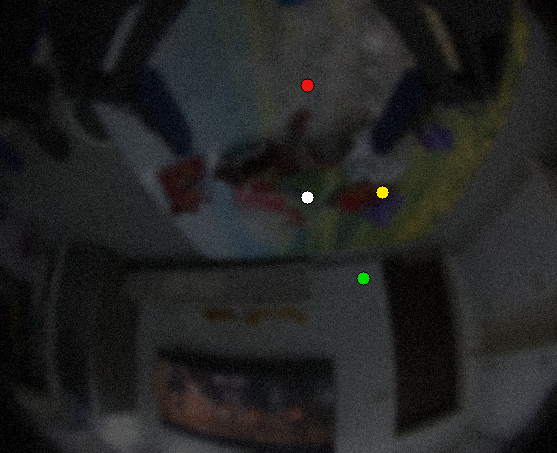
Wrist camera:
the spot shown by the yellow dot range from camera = 32 centimeters
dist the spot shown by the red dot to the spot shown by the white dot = 14 centimeters
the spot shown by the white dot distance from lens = 26 centimeters
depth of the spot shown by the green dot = 164 centimeters
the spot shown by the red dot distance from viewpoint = 18 centimeters
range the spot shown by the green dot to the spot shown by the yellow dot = 151 centimeters
